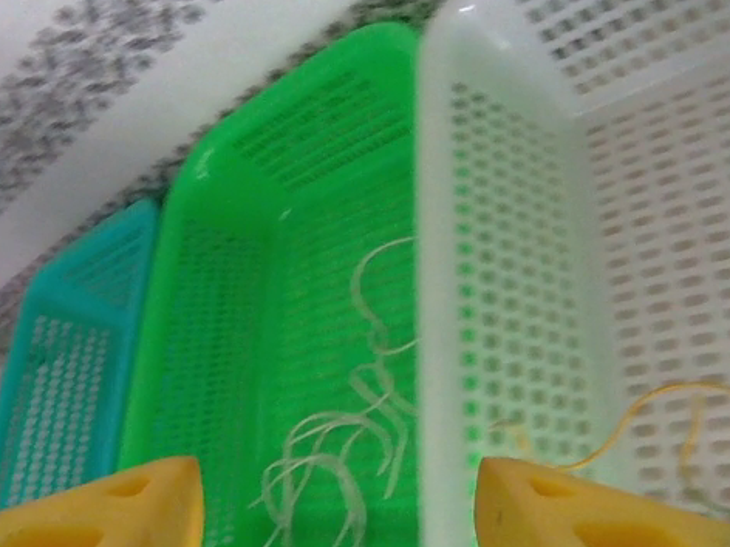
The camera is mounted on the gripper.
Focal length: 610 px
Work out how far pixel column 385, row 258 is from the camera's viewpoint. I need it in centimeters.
It's 43.5 cm away.
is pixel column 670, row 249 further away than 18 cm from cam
yes
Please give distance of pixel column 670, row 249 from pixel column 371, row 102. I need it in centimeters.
It comes to 21.7 cm.
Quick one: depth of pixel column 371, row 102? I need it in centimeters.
It's 42.5 cm away.
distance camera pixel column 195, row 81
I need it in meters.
Roughly 0.443 m from the viewpoint.
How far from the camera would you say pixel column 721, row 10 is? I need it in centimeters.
It's about 30.3 cm away.
